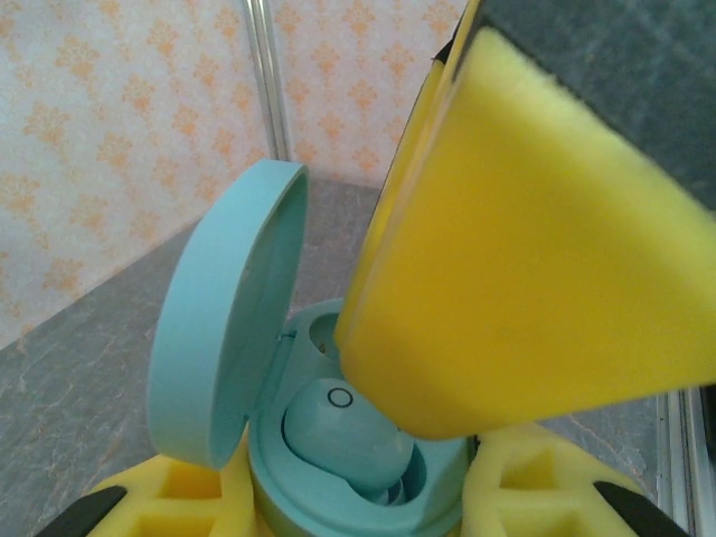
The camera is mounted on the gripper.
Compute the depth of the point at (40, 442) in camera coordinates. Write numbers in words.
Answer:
Forty-three centimetres.
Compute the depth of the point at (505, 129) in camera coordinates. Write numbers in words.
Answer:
Three centimetres.
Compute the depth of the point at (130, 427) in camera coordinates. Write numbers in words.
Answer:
Forty-four centimetres.
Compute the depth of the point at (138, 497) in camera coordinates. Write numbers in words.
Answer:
Six centimetres.
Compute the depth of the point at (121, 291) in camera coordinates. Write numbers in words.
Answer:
Sixty-three centimetres.
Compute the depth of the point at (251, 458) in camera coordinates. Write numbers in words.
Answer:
Seven centimetres.
